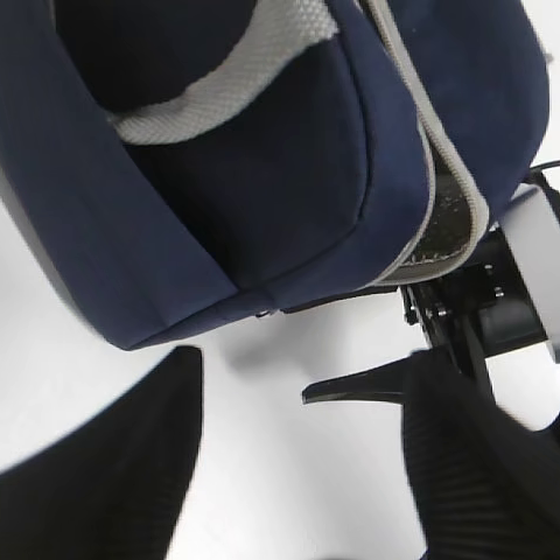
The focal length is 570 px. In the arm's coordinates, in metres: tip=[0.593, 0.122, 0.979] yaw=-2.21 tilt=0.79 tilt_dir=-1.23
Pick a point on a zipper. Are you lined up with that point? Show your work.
Zipper: pixel (456, 168)
Where the gripper would land if lowered vertically: (105, 410)
Offset right in the image: about 0.095 m
Offset up in the image: about 0.095 m
Image right, in the arm's axes = (cos(yaw), sin(yaw)) = (cos(-2.21), sin(-2.21)) = (-0.597, -0.803)
Image up, in the arm's axes = (-sin(yaw), cos(yaw)) = (0.803, -0.597)
Move = offset right * image right + offset up * image up = 0.095 * (-0.597, -0.803) + 0.095 * (0.803, -0.597) = (0.020, -0.133) m
Goal = tip + move = (0.593, 0.122) + (0.020, -0.133) = (0.613, -0.011) m
Distance to move = sqrt(0.020^2 + (-0.133)^2) = 0.134 m
Lined up (within 0.02 m)? 0.134 >= 0.02, so no
